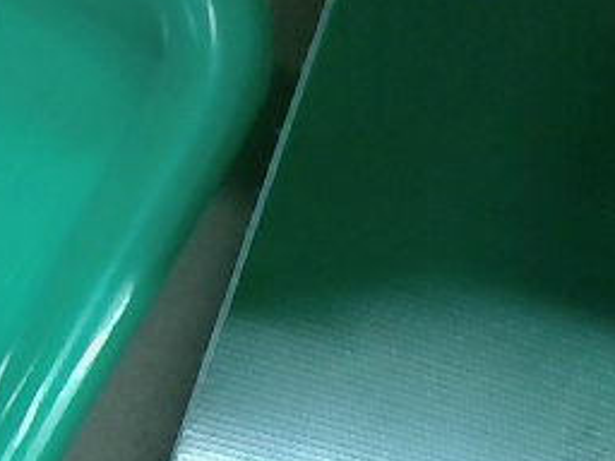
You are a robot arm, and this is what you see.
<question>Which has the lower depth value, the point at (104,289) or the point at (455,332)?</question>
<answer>the point at (455,332)</answer>
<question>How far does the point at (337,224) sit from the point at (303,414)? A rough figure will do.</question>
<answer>1 inch</answer>
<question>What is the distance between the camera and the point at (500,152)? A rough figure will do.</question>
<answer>6 inches</answer>
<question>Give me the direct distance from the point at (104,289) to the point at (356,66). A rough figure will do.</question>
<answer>3 inches</answer>
